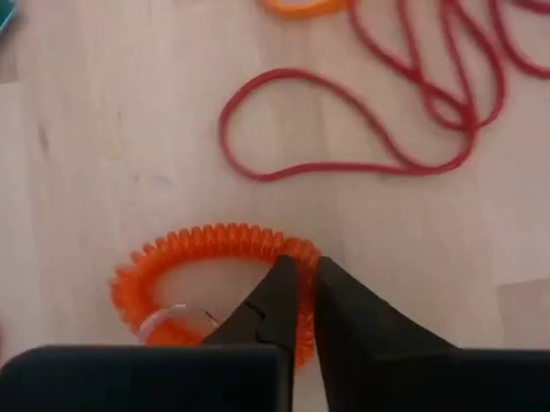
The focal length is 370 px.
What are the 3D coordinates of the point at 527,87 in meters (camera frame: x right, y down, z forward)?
(0.084, -0.039, 0.122)

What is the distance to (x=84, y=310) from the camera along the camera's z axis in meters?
0.109

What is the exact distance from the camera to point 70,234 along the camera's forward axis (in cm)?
11.0

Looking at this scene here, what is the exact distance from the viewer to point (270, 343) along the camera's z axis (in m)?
0.059

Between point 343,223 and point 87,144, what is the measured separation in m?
0.082

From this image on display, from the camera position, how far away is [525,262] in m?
0.117

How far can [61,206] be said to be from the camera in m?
0.111

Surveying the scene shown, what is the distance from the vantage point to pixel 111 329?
0.357 feet

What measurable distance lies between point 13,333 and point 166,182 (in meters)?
0.063

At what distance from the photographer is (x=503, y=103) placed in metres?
0.120

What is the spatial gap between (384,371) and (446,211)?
0.079m

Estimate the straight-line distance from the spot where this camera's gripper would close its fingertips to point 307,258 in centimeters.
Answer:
0.4

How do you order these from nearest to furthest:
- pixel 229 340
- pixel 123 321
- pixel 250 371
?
pixel 250 371 → pixel 229 340 → pixel 123 321

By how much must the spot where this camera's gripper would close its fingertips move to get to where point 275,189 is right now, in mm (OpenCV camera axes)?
(-10, -24, 6)

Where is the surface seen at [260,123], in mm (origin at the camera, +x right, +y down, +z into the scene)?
(-4, -26, 116)

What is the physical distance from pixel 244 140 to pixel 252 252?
0.114 feet

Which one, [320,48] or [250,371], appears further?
[320,48]

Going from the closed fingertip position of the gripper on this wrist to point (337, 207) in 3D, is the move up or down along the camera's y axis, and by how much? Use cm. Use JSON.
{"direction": "up", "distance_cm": 1.9}

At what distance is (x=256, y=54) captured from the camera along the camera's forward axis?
0.118 metres

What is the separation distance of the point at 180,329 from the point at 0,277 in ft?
0.182

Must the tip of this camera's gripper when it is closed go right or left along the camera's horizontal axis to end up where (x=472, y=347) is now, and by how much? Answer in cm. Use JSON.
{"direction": "right", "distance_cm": 5.1}

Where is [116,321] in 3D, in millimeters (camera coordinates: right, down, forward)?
(-47, 34, 109)

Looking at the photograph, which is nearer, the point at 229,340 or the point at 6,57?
the point at 229,340

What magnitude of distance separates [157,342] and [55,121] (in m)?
0.073

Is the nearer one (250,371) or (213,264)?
(250,371)

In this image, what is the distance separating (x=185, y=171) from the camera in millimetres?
114

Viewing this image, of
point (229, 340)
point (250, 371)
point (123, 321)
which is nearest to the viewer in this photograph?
point (250, 371)
